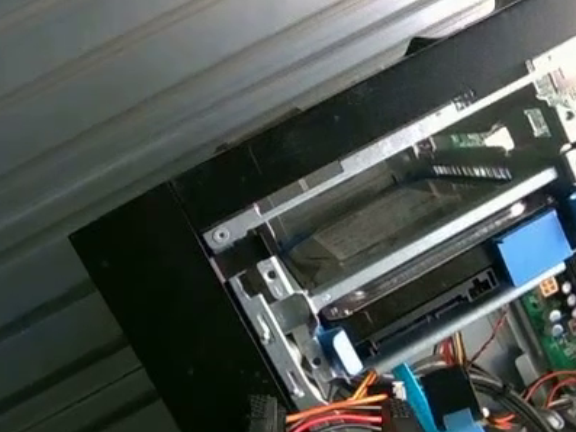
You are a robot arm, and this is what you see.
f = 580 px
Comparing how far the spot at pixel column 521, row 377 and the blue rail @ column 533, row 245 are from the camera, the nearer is the blue rail @ column 533, row 245.
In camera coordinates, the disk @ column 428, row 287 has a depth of 21.6 centimetres.
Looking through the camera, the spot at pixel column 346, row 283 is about 21.0 centimetres away.
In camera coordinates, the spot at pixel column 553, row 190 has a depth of 22.1 centimetres.
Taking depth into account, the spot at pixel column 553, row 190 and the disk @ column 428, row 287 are 6.2 centimetres apart.
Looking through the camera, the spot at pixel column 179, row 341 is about 18.4 centimetres away.
